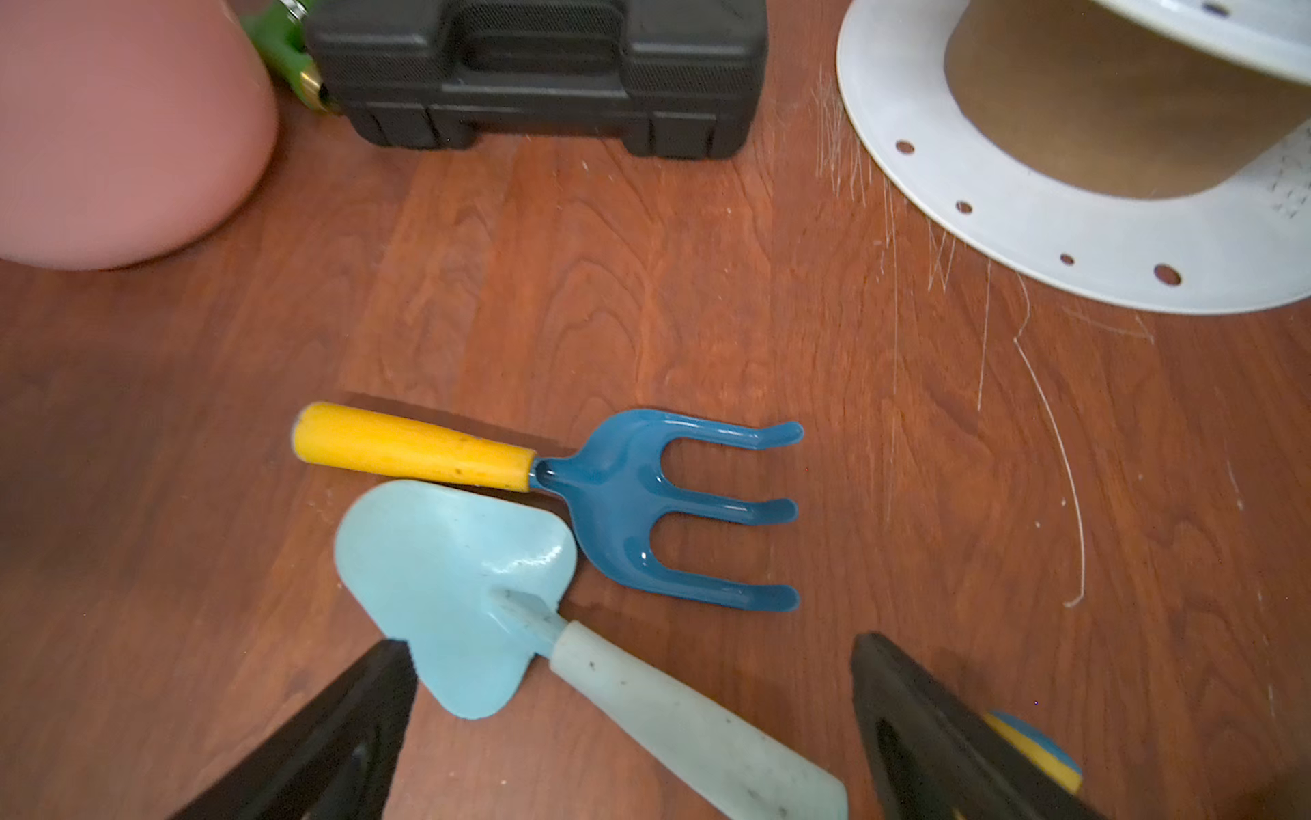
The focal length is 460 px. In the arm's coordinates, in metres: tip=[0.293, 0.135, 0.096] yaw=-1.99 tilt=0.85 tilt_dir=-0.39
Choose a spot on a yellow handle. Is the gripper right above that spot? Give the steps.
Yellow handle: pixel (339, 436)
Spot straight below the gripper: (646, 638)
Gap right in the image ≈ -0.129 m
Gap up in the image ≈ 0.072 m
Image right, in the arm's axes = (cos(yaw), sin(yaw)) = (cos(-1.99), sin(-1.99)) = (-0.407, -0.913)
Image up, in the arm's axes = (-sin(yaw), cos(yaw)) = (0.913, -0.407)
Move = gap right × image right + gap up × image up = -0.129 × (-0.407, -0.913) + 0.072 × (0.913, -0.407) = (0.118, 0.088) m
Goal = tip + move = (0.293, 0.135) + (0.118, 0.088) = (0.411, 0.223) m
Length of the move = √(0.118² + 0.088²) = 0.147 m
Lined up (within 0.02 m)? 0.147 ≥ 0.02, so no
